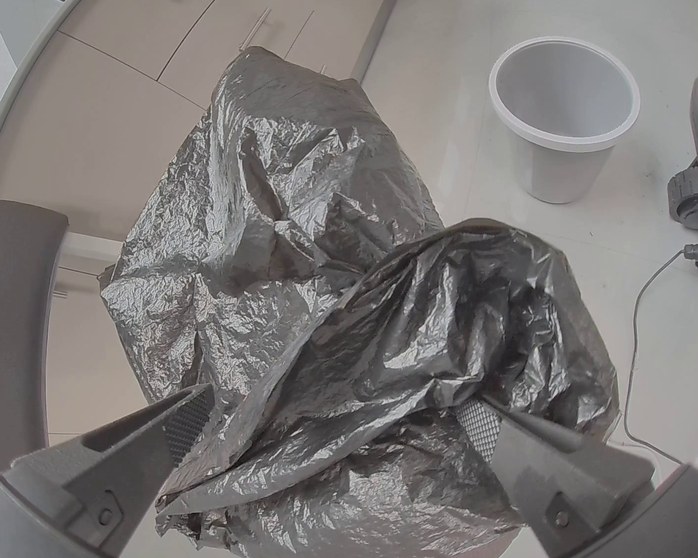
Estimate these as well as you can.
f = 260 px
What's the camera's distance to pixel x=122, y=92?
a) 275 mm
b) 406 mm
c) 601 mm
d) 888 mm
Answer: a
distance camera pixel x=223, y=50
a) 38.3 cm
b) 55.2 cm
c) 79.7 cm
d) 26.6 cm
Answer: a
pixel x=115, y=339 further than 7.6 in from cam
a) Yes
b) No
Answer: a
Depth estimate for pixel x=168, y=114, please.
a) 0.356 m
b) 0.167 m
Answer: a
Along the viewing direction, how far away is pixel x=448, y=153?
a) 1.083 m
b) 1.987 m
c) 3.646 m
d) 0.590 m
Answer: d
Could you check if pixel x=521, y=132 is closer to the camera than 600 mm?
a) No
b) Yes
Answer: b
